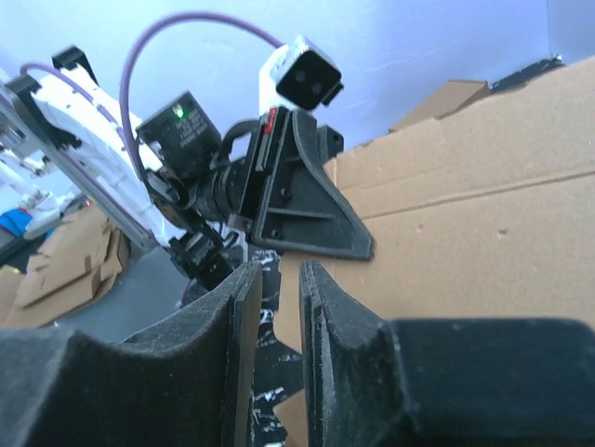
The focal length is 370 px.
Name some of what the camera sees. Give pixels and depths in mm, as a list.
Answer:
- cardboard [483, 214]: 165 mm

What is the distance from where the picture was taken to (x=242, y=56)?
73.5 centimetres

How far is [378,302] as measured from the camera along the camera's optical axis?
19.7 cm

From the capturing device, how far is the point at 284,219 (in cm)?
25.1

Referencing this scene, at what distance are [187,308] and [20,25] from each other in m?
0.838

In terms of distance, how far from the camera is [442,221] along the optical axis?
179 mm

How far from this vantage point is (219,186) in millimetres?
304

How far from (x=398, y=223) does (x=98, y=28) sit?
29.03 inches

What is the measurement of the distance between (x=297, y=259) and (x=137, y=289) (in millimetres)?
681

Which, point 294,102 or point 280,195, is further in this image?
point 294,102

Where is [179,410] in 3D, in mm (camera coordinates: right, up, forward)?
(-21, -32, 63)

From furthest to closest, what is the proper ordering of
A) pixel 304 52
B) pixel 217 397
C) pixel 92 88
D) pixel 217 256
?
1. pixel 217 256
2. pixel 92 88
3. pixel 304 52
4. pixel 217 397

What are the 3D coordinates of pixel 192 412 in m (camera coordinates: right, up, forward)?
(-0.020, -0.034, 0.068)

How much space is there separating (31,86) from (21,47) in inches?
15.95

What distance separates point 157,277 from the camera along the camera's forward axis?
810 millimetres

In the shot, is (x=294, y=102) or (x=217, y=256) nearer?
(x=294, y=102)

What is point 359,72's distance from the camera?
771 millimetres

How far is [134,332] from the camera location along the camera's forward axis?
0.697 meters
